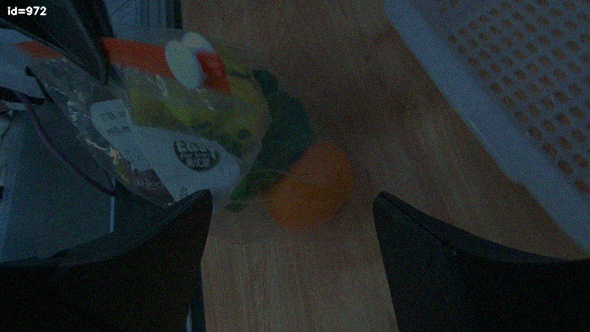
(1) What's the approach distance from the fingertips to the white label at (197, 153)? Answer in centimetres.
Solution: Around 2.5cm to go.
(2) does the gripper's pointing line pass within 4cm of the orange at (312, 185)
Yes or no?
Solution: no
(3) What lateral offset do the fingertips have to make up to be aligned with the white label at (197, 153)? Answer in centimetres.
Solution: Estimate: 5.0cm left.
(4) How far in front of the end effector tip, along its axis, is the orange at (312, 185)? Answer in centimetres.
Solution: Around 4.9cm forward.
